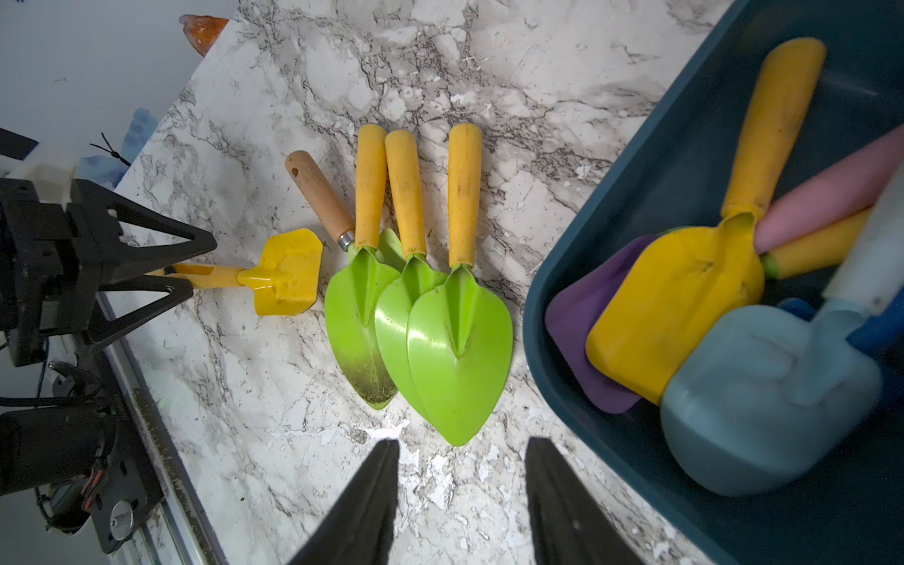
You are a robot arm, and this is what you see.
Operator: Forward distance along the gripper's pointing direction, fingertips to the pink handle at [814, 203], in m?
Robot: Close to 0.089 metres.
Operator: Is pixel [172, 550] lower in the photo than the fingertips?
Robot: Yes.
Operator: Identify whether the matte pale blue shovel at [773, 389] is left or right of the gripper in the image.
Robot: Right, as far as I can tell.
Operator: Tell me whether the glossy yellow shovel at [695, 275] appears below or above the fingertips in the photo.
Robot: The glossy yellow shovel at [695, 275] appears above the fingertips in the photo.
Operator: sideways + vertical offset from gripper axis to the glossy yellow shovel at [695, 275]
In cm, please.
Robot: It's 11.6 centimetres right and 2.1 centimetres up.
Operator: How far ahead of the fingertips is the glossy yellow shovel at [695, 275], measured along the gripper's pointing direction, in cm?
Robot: Estimated 7.7 centimetres.
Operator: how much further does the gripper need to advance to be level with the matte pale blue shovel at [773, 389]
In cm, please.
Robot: It's 4.4 centimetres.
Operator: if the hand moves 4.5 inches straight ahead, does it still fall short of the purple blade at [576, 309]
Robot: no
